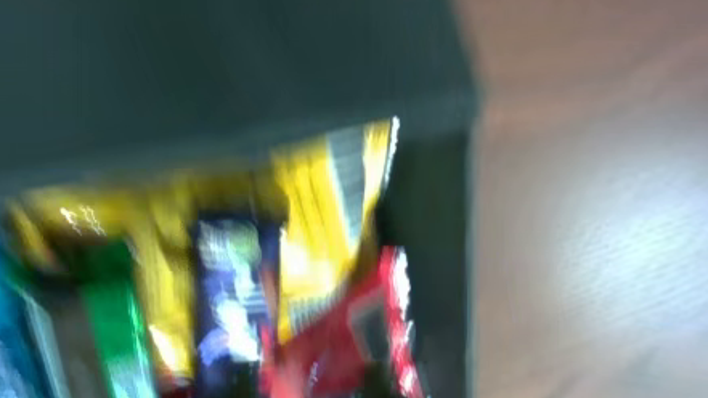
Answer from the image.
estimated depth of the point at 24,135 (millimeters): 122
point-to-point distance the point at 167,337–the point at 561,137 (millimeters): 227
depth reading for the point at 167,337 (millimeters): 180
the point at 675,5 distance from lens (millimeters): 298
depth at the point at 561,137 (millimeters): 294
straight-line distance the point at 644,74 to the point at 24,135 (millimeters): 308
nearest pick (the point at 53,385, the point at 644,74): point at 53,385
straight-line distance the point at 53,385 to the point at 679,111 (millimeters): 349
